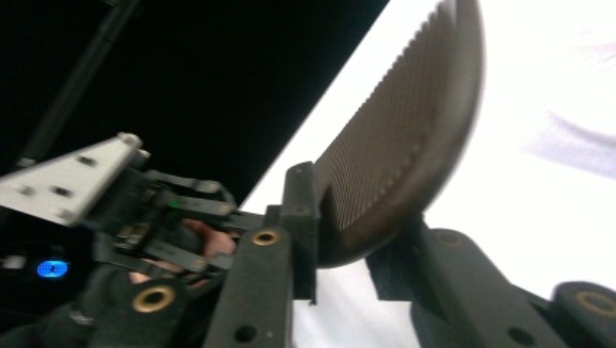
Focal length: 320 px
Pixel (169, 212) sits 22.2 cm from the camera.
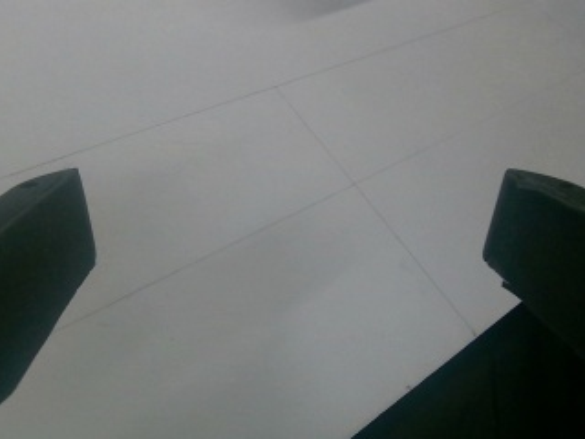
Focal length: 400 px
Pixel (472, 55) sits 34.5 cm from the camera.
